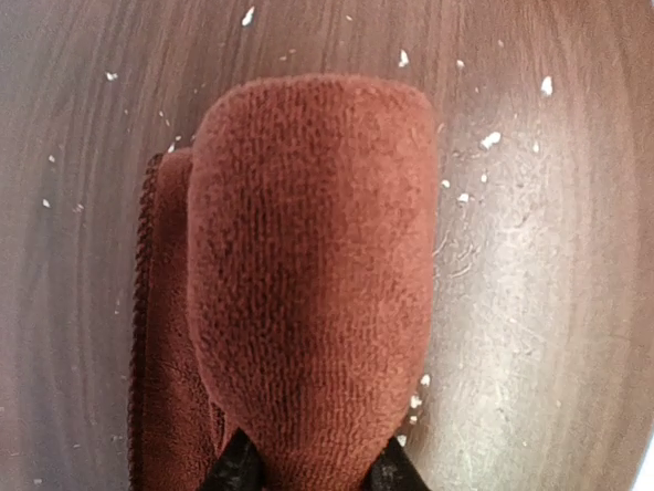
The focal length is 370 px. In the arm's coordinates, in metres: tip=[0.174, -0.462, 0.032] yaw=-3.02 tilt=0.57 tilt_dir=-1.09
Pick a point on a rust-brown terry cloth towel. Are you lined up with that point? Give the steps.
Rust-brown terry cloth towel: pixel (286, 242)
Spot straight below the gripper: (313, 429)
Gap right in the image ≈ 0.000 m
Gap up in the image ≈ 0.049 m
Image right, in the arm's axes = (cos(yaw), sin(yaw)) = (cos(-3.02), sin(-3.02)) = (-0.993, -0.121)
Image up, in the arm's axes = (-sin(yaw), cos(yaw)) = (0.121, -0.993)
Move = gap right × image right + gap up × image up = 0.000 × (-0.993, -0.121) + 0.049 × (0.121, -0.993) = (0.006, -0.049) m
Target = tip + move = (0.174, -0.462) + (0.006, -0.049) = (0.180, -0.511) m
Length of the move = √(0.006² + (-0.049)²) = 0.049 m
Lined up (within 0.02 m)? 0.049 ≥ 0.02, so no
